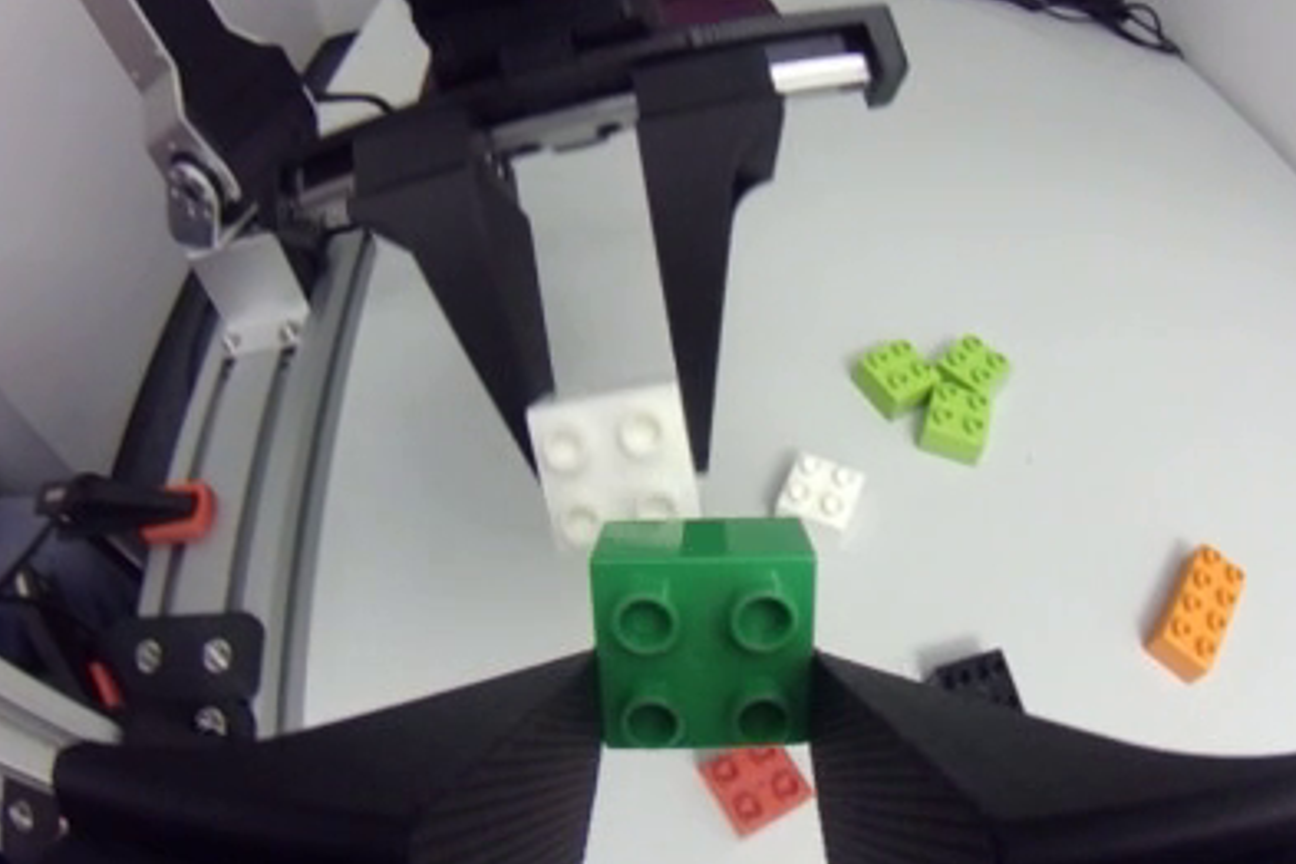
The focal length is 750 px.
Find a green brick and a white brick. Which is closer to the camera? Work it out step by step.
Green brick: pixel (704, 631), depth ≈ 11.0 cm
White brick: pixel (608, 466), depth ≈ 14.6 cm
Depths: 11.0 < 14.6
Closer to the camera: green brick
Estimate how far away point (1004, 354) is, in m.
0.403
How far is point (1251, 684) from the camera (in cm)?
29.3
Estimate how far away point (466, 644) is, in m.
0.306
